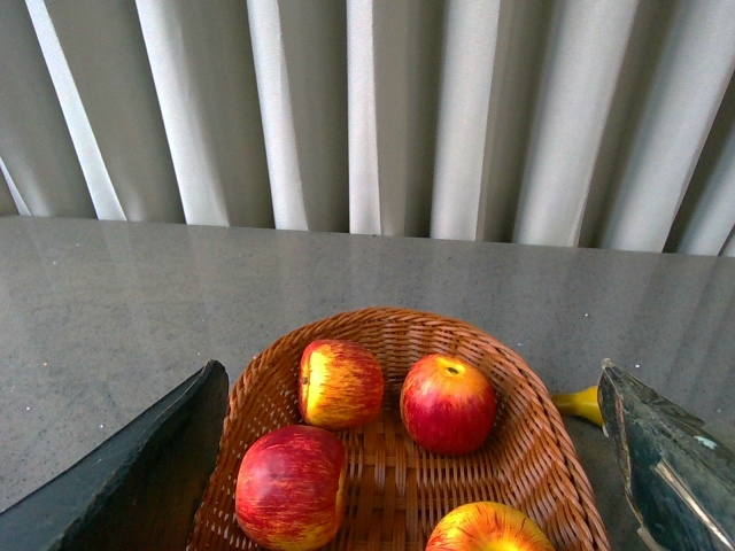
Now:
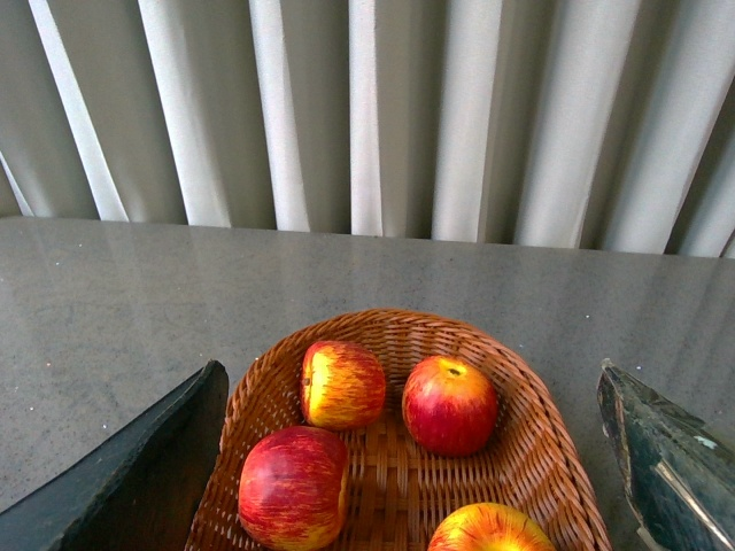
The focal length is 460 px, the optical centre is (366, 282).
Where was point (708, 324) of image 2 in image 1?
[706, 322]
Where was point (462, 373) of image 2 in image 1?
[460, 372]
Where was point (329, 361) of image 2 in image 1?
[326, 359]
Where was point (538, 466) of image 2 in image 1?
[536, 465]
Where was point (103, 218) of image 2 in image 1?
[101, 217]
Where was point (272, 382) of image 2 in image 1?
[270, 381]
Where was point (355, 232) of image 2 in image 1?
[353, 231]
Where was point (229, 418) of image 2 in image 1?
[226, 417]
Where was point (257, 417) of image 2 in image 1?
[255, 416]
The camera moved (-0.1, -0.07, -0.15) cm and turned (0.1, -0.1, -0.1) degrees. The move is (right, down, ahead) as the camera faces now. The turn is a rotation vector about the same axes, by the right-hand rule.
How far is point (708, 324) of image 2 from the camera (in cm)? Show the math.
Match in image 1: (706, 322)
Lens distortion: small
Corrected for the turn = (706, 322) rotated by (-0.1, 0.1, 0.1) degrees = (707, 323)
Shift in x = 707 − 708 = -1 px, too small to triangulate
Estimated depth ≈ 52.2 cm
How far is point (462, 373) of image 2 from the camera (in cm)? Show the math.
Match in image 1: (460, 372)
Lens distortion: small
Corrected for the turn = (460, 372) rotated by (-0.1, 0.1, 0.1) degrees = (461, 373)
Shift in x = 461 − 462 = -1 px, too small to triangulate
Estimated depth ≈ 33.4 cm
